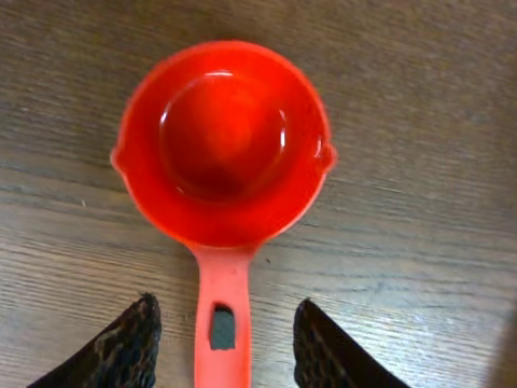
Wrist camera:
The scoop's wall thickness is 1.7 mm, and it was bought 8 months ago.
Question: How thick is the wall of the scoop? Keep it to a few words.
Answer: 1.7 mm

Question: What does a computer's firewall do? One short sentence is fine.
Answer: It monitors network traffic and blocks connections that break its security rules.

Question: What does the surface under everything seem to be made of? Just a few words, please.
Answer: Wood or wood-look material

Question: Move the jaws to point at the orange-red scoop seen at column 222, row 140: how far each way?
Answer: That's 0.3 centimetres left and 3.5 centimetres up.

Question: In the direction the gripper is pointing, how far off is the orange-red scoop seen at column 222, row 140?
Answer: The orange-red scoop seen at column 222, row 140: 4.9 centimetres.

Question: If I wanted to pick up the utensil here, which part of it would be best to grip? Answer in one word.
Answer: Handle

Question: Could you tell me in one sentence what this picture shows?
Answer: A red ladle-like scoop with a small dark patch on its handle lies on a brown wood-grain surface, with two black gripper fingers on either side of the handle.

